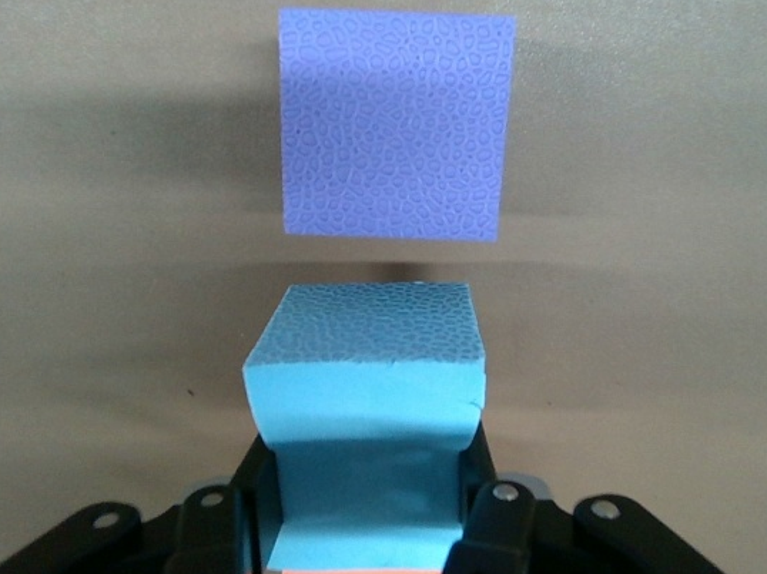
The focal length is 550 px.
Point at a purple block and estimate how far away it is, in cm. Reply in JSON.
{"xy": [395, 97], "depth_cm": 14.3}
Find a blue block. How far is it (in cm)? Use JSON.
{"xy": [367, 372], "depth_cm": 13.0}
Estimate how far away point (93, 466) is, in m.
0.254
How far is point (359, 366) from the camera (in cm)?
13.0
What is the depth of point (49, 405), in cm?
24.3
